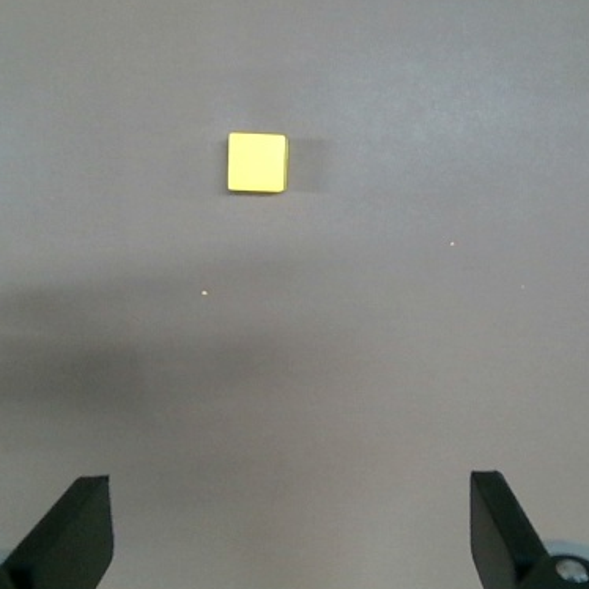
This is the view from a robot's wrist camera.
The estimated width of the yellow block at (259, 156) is 51 mm.
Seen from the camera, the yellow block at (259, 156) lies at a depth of 526 mm.
